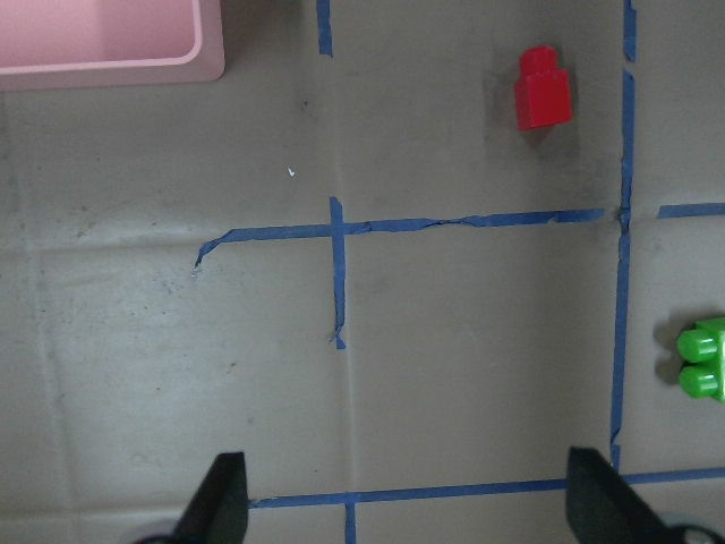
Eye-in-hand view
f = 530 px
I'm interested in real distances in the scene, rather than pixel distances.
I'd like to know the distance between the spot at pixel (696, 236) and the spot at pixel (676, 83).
Approximately 4.9in.
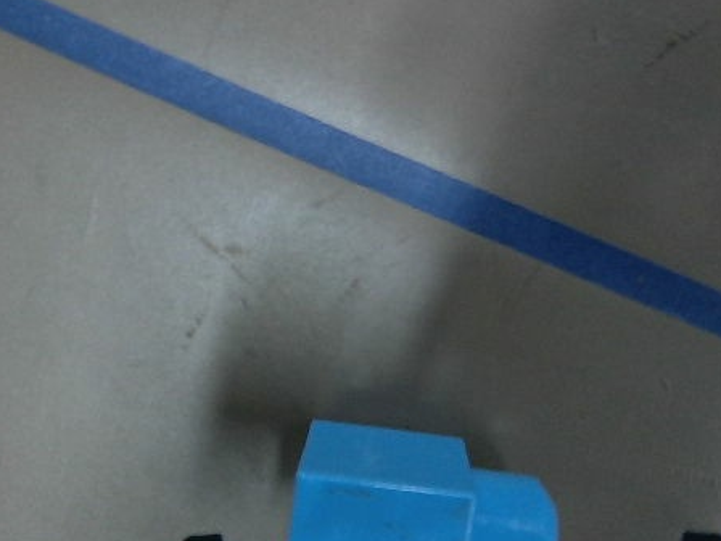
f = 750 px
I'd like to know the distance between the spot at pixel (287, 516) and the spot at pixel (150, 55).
Approximately 4.5in.
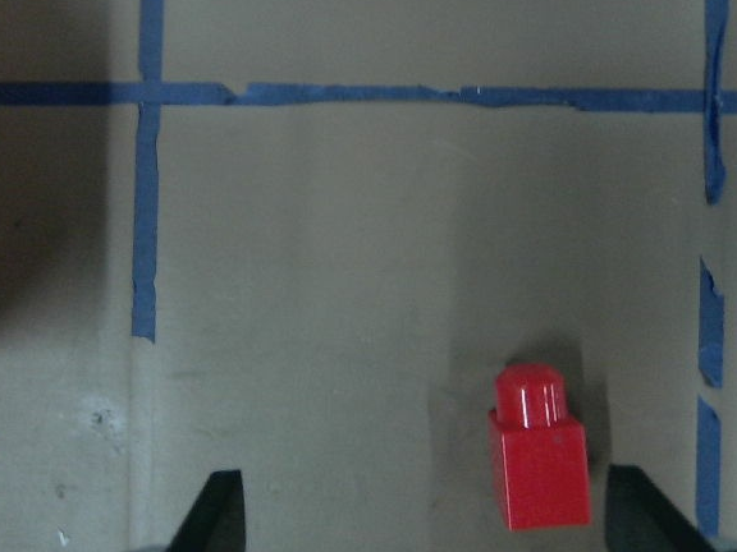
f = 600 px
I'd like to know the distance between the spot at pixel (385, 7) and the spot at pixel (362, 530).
Approximately 8.7in.
